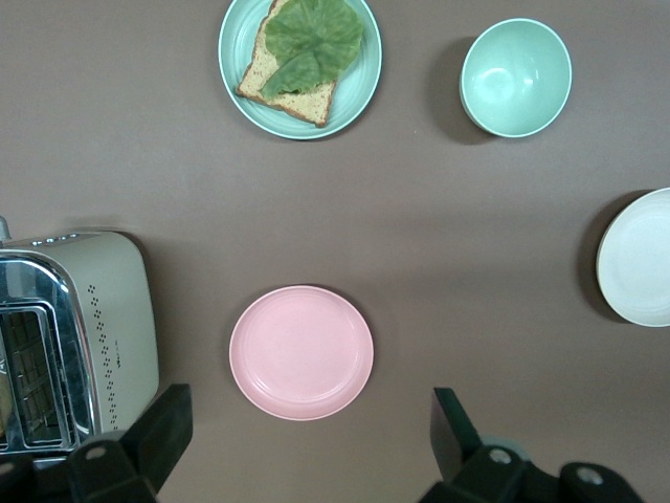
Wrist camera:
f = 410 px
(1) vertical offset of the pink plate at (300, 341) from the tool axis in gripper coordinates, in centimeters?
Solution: down: 9.4 cm
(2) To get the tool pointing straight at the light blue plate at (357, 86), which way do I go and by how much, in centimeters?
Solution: right: 3.4 cm, then up: 24.5 cm
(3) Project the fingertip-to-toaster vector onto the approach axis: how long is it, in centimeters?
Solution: 21.7 cm
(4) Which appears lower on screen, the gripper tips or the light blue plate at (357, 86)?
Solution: the gripper tips
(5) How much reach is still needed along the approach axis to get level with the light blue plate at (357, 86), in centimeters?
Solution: 37.0 cm
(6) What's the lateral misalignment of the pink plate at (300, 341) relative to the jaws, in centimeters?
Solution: left: 4.3 cm
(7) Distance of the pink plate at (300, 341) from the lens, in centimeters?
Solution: 57.6 cm
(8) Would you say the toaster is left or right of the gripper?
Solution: left
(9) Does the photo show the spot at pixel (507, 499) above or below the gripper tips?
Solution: below
